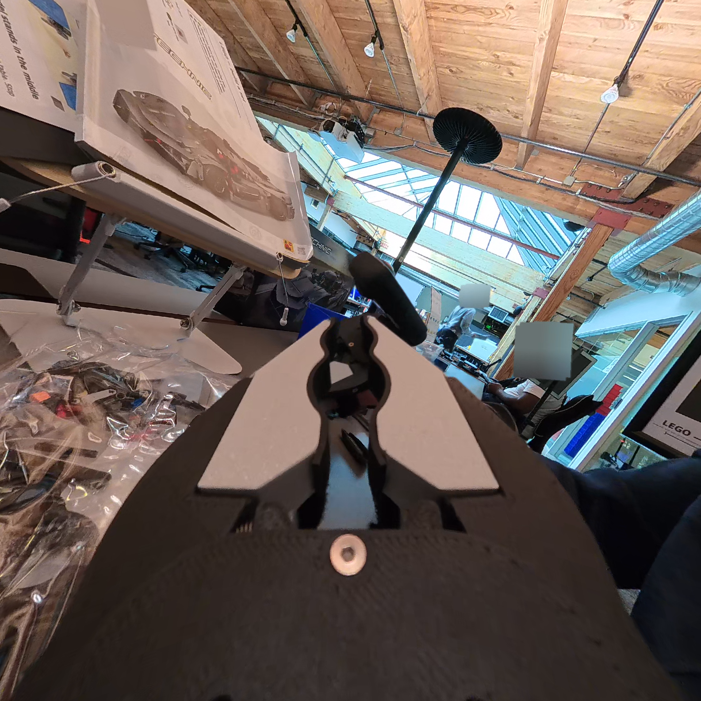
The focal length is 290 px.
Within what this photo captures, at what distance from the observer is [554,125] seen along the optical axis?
128.68 inches

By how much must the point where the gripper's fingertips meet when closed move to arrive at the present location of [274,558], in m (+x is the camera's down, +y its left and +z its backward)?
(0.050, 0.013, 0.103)

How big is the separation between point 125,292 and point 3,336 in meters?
0.24

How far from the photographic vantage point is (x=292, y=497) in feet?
0.23

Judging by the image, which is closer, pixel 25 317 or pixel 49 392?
pixel 49 392

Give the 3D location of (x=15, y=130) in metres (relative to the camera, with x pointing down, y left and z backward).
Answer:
(-0.152, 0.232, -0.203)

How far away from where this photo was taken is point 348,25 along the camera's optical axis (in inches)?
132.67

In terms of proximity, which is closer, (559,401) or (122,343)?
(122,343)

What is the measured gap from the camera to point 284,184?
45.4 cm

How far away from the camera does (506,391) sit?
2191 mm

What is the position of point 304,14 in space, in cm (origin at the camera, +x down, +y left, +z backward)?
(-362.0, 49.3, -316.5)

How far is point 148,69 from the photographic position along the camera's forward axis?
0.28 metres

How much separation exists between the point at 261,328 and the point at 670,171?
14.901 ft

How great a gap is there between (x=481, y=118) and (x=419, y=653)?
192.4 cm

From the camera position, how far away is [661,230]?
270.7 cm

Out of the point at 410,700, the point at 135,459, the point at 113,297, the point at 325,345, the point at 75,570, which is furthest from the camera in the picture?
the point at 113,297

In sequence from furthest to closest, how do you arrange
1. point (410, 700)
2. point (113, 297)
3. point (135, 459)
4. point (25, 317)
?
1. point (113, 297)
2. point (25, 317)
3. point (135, 459)
4. point (410, 700)

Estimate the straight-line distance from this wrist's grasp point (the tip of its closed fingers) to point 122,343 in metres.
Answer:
0.32

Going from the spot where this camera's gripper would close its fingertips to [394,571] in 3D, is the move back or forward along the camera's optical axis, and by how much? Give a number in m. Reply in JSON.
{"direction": "back", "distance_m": 0.105}

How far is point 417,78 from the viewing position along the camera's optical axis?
3.24 m

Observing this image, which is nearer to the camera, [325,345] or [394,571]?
[394,571]

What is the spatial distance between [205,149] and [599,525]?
626mm

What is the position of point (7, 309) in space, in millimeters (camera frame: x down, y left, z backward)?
(-42, 350, -300)

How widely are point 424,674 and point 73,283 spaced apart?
16.32 inches

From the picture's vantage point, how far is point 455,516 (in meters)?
0.06

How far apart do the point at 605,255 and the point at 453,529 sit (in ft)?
20.39

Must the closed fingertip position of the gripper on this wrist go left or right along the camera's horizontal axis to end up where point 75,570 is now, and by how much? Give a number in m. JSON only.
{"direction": "left", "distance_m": 0.136}
